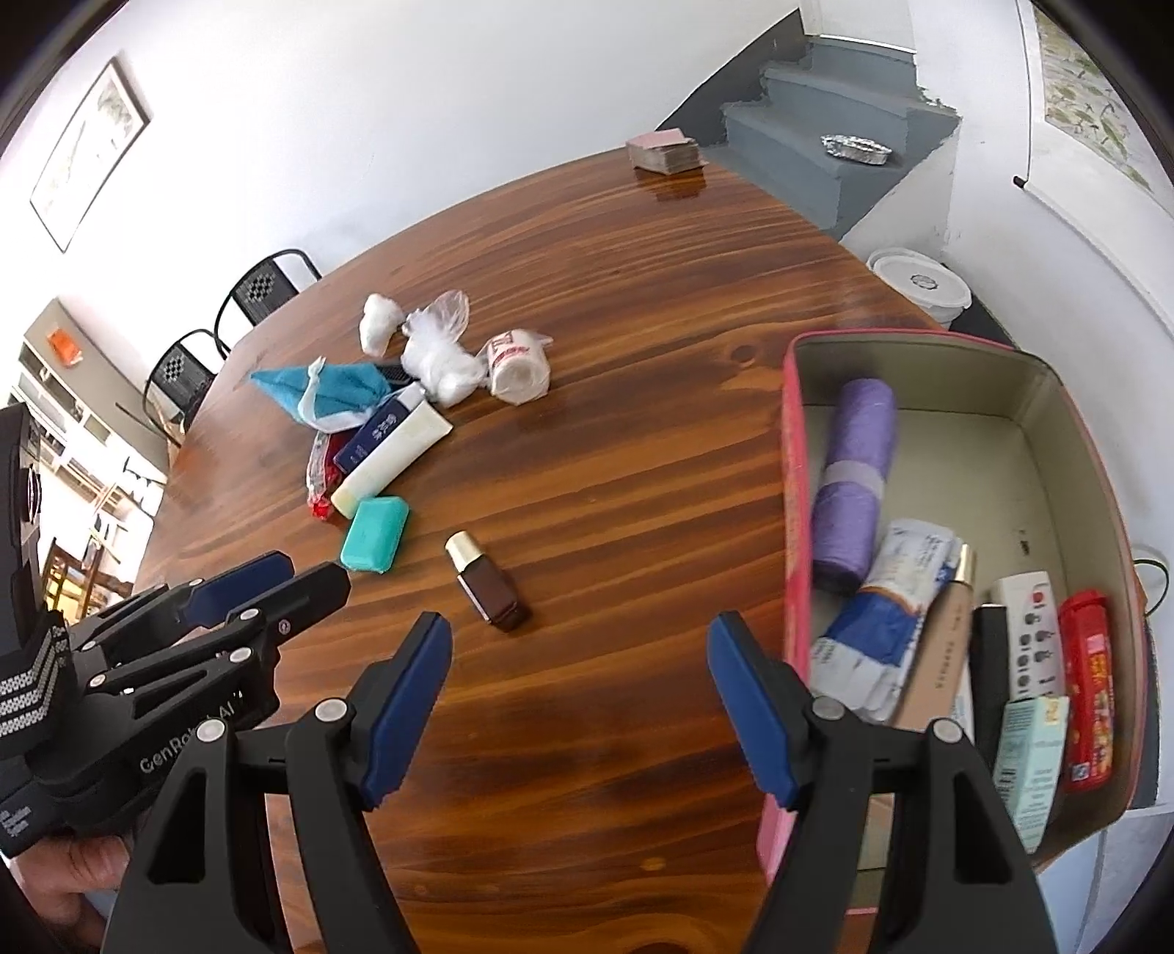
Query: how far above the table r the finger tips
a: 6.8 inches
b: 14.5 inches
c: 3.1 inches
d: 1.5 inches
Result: c
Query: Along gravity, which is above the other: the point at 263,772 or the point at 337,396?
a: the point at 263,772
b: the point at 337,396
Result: a
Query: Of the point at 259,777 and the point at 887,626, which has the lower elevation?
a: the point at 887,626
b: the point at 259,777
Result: a
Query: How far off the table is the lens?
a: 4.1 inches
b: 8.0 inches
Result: b
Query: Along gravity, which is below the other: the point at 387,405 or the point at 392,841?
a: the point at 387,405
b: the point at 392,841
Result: b
